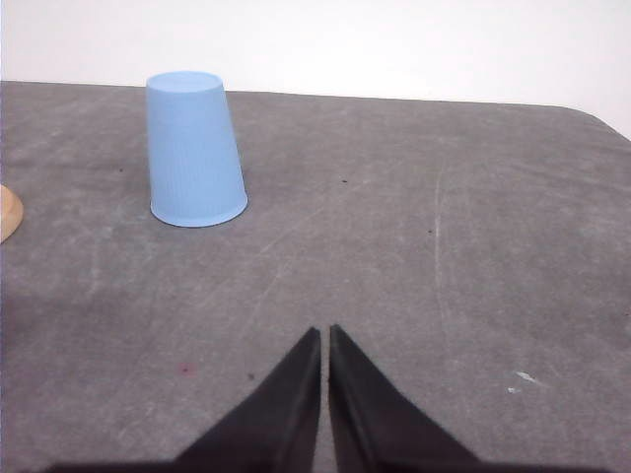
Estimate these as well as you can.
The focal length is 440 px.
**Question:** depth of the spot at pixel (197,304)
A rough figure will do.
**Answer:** Roughly 30 centimetres.

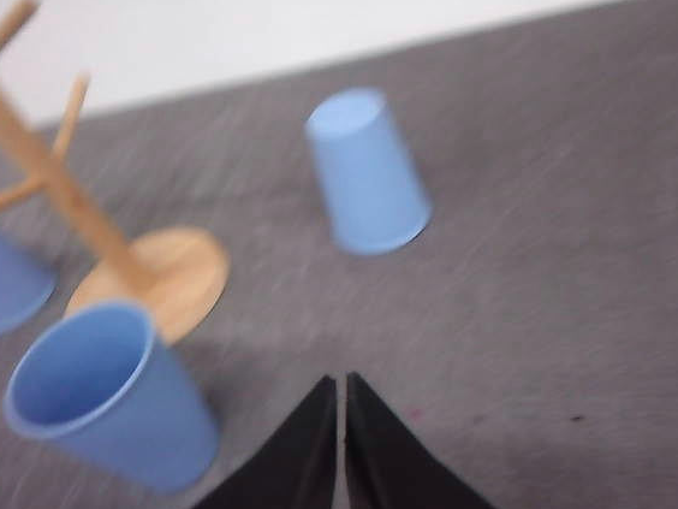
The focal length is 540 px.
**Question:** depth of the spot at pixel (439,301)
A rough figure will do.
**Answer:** Roughly 39 centimetres.

